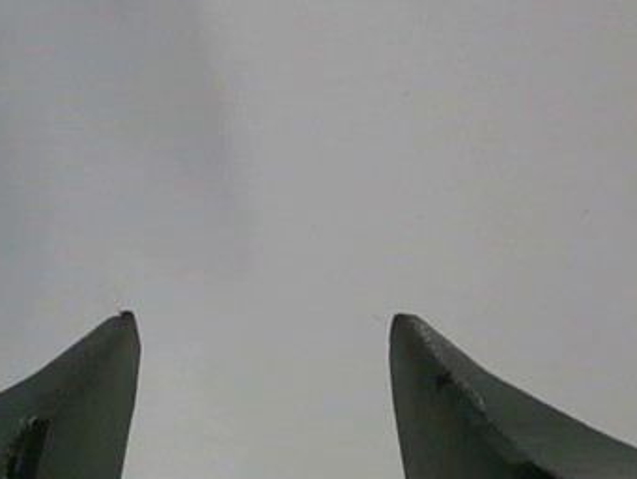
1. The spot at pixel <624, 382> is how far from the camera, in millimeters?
About 399 mm.
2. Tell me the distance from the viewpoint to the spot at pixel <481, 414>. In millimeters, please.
About 95 mm.
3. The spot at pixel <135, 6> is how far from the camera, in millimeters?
About 322 mm.
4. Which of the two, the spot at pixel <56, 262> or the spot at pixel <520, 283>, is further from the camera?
The spot at pixel <520, 283>.
